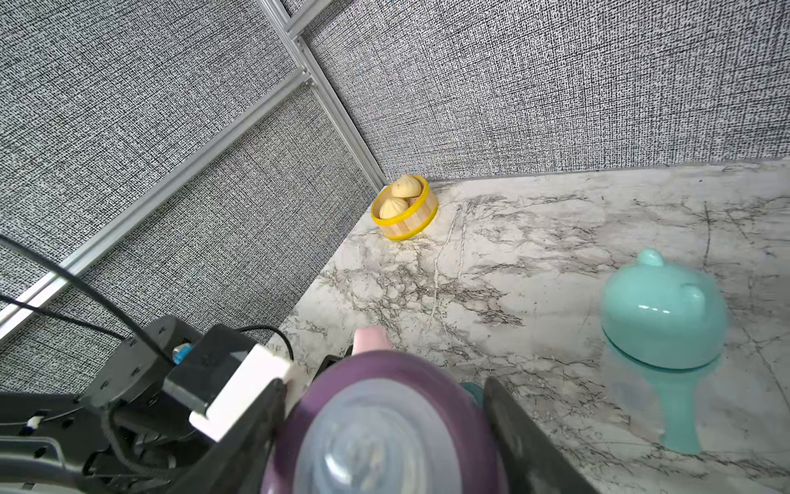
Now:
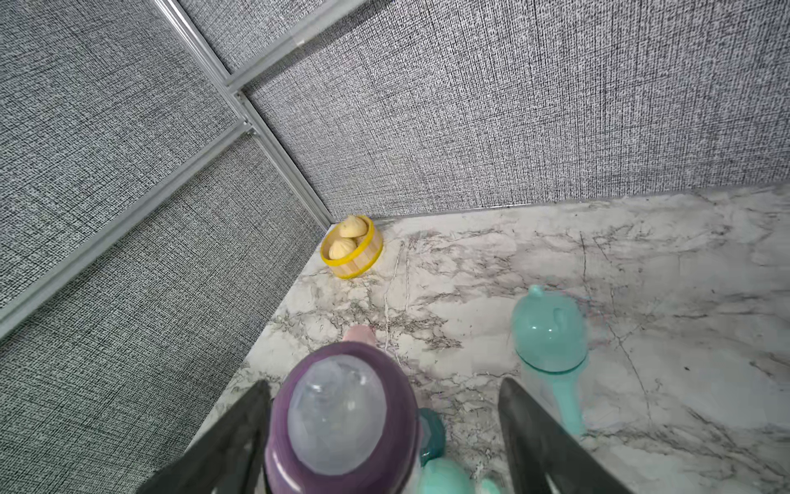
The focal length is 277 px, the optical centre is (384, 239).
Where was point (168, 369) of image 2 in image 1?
[228, 306]
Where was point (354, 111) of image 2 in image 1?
[417, 54]
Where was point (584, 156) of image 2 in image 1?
[728, 100]
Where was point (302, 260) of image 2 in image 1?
[352, 220]
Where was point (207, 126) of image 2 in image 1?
[267, 75]
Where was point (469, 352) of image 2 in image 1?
[530, 332]
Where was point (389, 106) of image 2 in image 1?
[459, 44]
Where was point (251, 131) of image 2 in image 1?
[309, 81]
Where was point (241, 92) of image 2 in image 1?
[301, 37]
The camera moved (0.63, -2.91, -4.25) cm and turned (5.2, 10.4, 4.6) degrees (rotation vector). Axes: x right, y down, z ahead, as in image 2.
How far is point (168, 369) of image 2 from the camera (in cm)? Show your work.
Same point in image 1: (228, 306)
Lens distortion: small, but non-square pixels can throw off triangulation
Depth by eye ≈ 64.8 cm
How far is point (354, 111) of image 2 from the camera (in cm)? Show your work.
Same point in image 1: (417, 54)
Lens distortion: small, but non-square pixels can throw off triangulation
Depth by eye ≈ 67.3 cm
